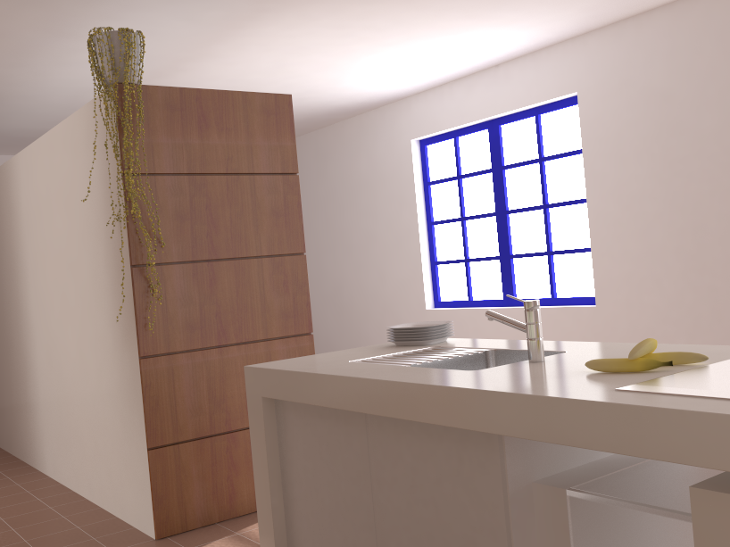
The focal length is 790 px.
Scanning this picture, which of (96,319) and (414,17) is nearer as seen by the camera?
(96,319)

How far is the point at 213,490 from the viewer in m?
3.59

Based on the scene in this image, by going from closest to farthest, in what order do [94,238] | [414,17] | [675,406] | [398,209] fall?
[675,406]
[94,238]
[414,17]
[398,209]

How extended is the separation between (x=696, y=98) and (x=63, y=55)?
12.1 ft

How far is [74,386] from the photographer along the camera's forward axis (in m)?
4.24

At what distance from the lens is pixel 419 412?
2006mm

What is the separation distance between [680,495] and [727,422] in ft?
1.42

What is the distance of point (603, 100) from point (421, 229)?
2.03 m

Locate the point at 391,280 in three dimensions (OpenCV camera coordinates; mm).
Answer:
(232, 63, 7023)

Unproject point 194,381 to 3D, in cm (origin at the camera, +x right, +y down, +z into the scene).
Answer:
(-77, 49, 356)

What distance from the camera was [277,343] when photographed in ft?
12.6

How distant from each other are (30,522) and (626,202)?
389 cm

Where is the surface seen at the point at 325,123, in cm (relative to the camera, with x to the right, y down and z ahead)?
(-38, -142, 748)

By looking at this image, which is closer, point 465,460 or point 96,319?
point 465,460

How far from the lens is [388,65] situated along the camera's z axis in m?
5.54

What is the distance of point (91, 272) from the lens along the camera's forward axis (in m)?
3.87

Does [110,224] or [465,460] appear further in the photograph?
[110,224]

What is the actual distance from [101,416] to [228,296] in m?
0.93

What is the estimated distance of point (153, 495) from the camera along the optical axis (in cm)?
342

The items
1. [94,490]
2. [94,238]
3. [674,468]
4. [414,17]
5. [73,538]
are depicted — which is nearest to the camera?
[674,468]

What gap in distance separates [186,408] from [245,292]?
0.60 meters

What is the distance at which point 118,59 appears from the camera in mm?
3385

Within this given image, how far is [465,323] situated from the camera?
20.7 ft
